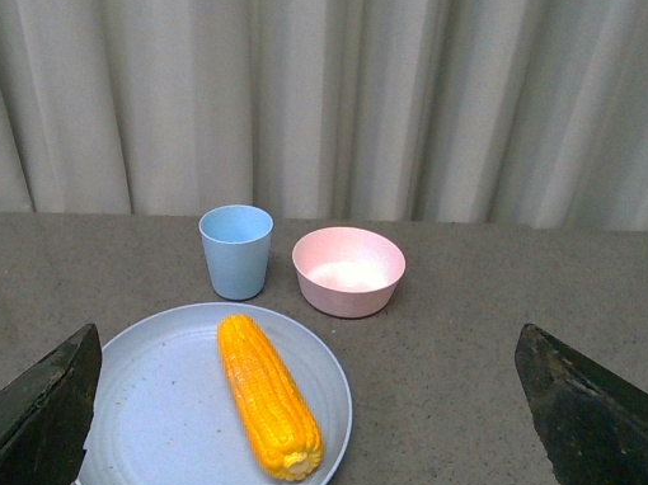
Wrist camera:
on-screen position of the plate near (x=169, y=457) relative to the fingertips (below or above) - below
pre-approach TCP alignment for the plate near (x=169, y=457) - left by 7 cm and down by 28 cm
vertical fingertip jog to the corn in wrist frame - down by 23 cm
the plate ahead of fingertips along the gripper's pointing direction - 17 cm
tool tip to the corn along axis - 16 cm
